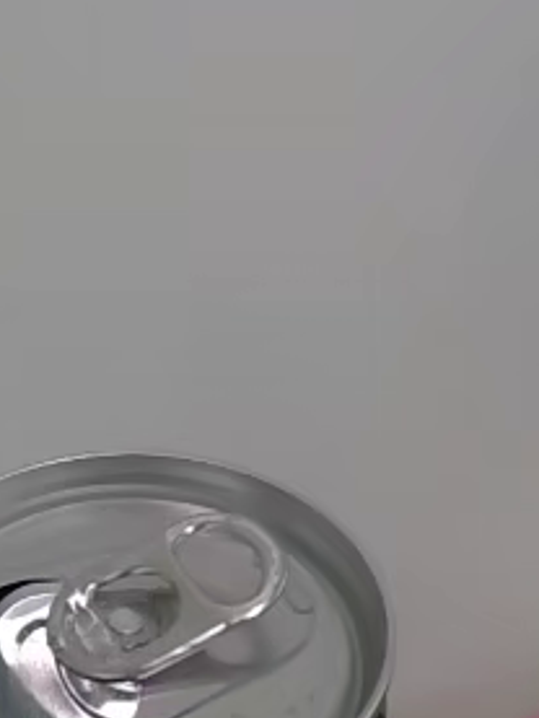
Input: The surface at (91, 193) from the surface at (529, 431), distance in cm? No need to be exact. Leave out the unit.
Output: 17
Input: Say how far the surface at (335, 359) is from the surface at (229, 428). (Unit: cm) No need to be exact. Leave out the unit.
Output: 4
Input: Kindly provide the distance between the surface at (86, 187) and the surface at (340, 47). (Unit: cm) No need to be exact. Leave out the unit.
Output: 8
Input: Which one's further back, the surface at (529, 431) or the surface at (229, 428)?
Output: surface at (529, 431)
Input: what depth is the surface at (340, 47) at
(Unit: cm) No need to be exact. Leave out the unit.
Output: 29
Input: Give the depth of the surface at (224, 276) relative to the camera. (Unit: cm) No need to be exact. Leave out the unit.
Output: 29
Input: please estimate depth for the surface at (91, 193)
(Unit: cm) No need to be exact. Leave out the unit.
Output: 27
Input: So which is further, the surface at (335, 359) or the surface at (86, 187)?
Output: surface at (335, 359)
